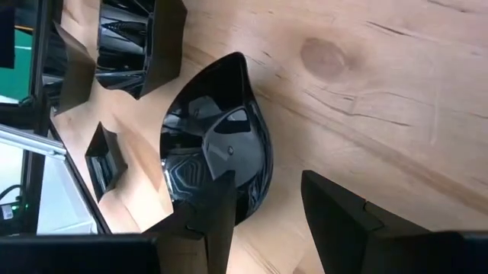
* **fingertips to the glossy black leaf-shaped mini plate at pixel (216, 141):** 1.4 inches
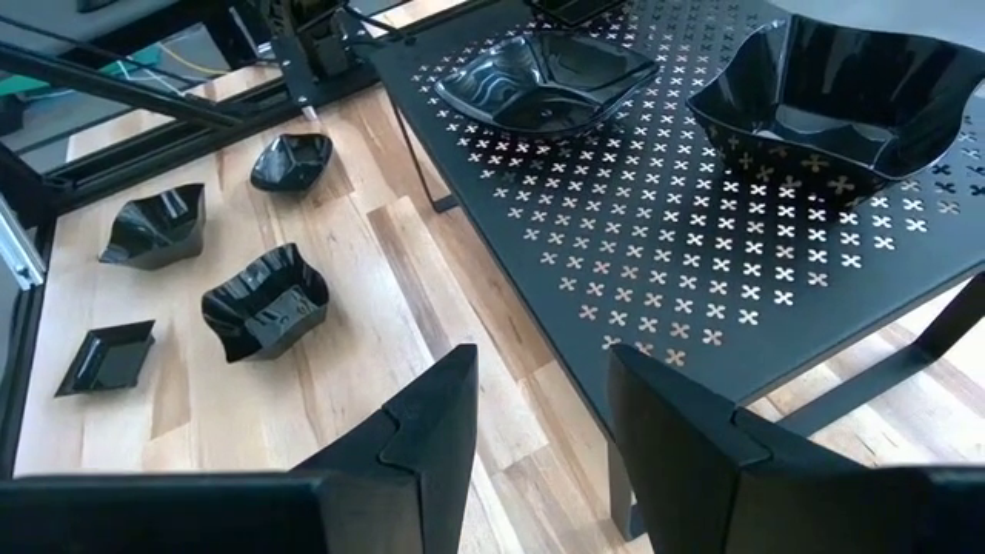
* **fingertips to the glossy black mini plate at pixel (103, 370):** 17.7 inches
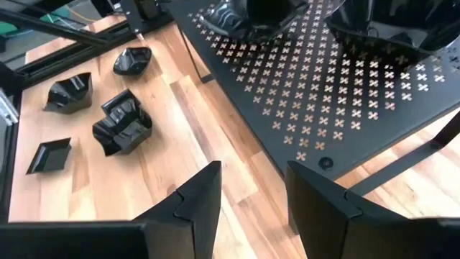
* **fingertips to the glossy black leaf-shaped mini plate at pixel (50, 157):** 17.5 inches
